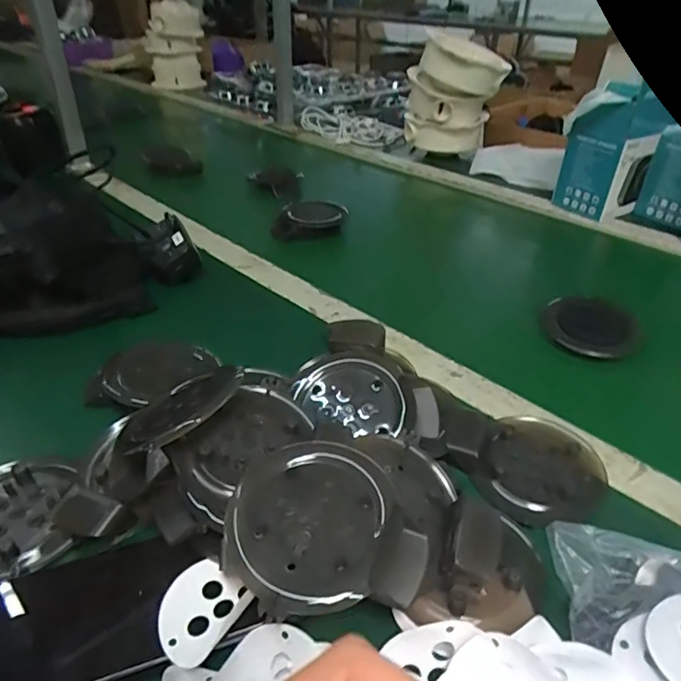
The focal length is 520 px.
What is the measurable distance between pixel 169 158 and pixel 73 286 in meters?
0.446

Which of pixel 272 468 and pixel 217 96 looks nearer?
pixel 272 468

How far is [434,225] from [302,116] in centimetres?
37.4

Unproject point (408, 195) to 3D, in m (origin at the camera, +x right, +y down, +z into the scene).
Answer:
(0.125, -0.264, 0.941)

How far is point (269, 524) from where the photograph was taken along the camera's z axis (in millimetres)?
265

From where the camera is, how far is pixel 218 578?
275 mm

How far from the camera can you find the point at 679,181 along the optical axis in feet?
2.222

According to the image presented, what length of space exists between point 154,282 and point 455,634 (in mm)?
422

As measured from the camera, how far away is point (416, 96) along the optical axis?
0.881m

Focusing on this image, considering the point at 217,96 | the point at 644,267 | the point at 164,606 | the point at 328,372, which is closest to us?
the point at 164,606

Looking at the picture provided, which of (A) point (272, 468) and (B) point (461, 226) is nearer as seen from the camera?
(A) point (272, 468)

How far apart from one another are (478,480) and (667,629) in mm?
134

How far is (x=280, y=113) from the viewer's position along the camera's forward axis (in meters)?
1.071

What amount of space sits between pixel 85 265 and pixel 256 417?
0.281m

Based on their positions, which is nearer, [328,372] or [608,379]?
[328,372]

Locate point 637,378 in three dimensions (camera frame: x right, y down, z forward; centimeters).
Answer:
(42.0, 5.4, 72.9)

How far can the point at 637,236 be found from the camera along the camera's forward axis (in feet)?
2.237

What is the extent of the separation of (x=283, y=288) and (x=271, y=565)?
0.339 meters

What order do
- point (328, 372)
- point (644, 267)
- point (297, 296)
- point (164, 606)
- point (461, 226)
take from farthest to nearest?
point (461, 226)
point (644, 267)
point (297, 296)
point (328, 372)
point (164, 606)

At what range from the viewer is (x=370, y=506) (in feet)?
0.897

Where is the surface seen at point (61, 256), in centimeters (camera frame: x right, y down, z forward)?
(-26.1, -7.9, 48.3)

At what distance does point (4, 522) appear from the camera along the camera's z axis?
0.311m

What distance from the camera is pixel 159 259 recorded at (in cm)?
53.8
